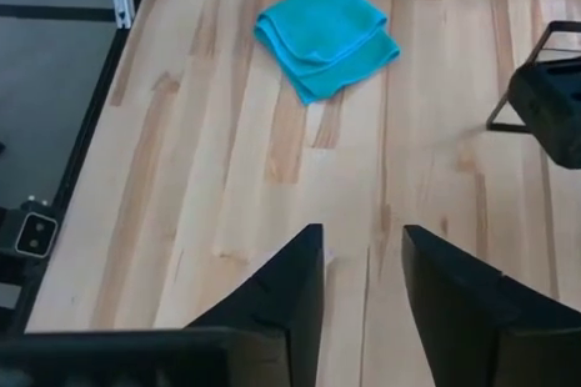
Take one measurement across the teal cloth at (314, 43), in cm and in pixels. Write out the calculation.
Actual size ≈ 15.3 cm
Endpoints: (280, 63), (377, 8)
Size in pixels = √((377 − 280)² + (63 − 8)²) = 112 px
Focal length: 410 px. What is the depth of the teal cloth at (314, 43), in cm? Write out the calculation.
Distance from the camera = focal length × actual size ÷ size in pixels = 410 × 15.3 ÷ 112 = 56.0 cm
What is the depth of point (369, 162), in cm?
49.4
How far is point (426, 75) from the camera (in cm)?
53.8
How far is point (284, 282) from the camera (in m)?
0.071
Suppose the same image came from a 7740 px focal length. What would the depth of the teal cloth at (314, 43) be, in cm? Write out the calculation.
Distance from the camera = focal length × actual size ÷ size in pixels = 7740 × 15.3 ÷ 112 = 1057.3 cm
